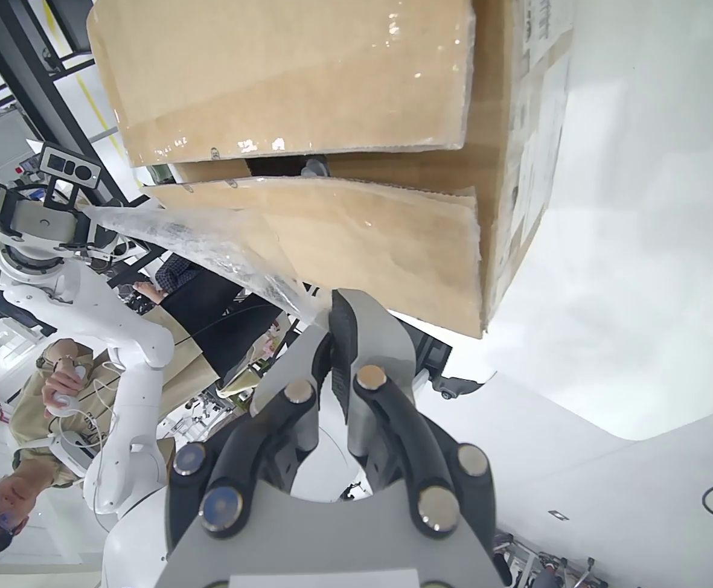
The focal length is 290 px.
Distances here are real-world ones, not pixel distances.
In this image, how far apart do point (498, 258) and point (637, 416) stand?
1.302 ft

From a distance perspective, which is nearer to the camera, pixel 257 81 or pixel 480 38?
pixel 480 38

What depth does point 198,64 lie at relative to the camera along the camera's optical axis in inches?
5.72

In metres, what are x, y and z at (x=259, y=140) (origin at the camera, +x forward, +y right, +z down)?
(0.145, -0.050, -0.077)

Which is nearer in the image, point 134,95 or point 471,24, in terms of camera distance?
point 471,24

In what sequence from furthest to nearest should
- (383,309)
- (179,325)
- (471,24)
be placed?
(179,325) → (383,309) → (471,24)

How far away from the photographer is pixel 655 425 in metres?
0.346

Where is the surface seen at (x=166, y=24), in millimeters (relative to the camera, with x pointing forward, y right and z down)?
(144, -105, -150)

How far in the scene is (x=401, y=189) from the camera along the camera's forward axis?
0.116m

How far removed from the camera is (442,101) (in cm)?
8.4

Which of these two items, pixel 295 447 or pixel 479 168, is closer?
pixel 295 447

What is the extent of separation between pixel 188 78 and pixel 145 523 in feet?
1.926

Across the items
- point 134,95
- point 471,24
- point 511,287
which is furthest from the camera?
point 511,287

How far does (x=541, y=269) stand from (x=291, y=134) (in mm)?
293

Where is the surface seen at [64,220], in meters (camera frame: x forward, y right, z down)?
(0.302, -0.335, -0.084)

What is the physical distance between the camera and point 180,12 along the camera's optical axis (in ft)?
0.441

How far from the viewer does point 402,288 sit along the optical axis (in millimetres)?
189

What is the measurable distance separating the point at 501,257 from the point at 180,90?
21.2 cm

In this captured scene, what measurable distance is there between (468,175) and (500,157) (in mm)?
16

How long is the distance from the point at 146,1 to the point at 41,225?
0.282 m

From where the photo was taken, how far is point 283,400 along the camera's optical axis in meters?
0.078

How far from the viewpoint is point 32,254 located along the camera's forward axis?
0.306 metres

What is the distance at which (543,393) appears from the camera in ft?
1.423
